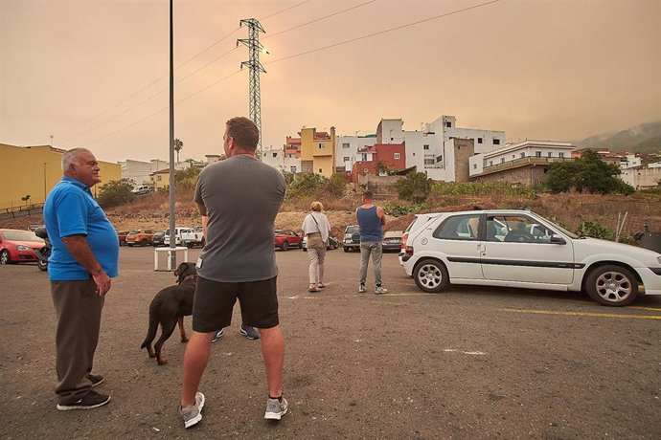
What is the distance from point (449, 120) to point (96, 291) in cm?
6245

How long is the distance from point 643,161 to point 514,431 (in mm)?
89973

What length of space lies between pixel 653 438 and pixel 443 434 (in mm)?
1324

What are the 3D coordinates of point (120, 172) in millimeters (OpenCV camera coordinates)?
(-37828, -8531, 65000)

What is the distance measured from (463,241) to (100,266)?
18.8 ft

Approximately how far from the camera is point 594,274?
5.71 metres

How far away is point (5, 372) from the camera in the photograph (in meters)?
3.43

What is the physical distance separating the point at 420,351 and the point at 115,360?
314 cm

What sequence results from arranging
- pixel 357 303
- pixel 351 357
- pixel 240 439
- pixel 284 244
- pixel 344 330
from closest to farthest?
1. pixel 240 439
2. pixel 351 357
3. pixel 344 330
4. pixel 357 303
5. pixel 284 244

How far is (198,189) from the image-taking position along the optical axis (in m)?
2.54

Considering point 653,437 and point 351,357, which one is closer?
point 653,437

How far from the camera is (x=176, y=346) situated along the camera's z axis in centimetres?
406

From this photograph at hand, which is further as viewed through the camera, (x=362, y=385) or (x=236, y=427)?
(x=362, y=385)

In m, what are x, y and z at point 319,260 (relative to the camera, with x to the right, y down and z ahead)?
(-0.22, 0.80, 7.14)

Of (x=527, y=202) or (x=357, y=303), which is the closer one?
(x=357, y=303)

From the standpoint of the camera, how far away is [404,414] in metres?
2.59

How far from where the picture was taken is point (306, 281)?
27.8 ft

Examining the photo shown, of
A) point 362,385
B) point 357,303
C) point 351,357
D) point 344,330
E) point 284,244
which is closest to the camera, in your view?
point 362,385

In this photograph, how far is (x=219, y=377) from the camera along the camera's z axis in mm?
3234

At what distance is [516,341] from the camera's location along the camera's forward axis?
13.3 feet

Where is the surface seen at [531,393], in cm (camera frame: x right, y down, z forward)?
(161, 139, 290)

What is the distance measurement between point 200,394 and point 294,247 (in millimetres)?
21888

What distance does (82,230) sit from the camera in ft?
8.77
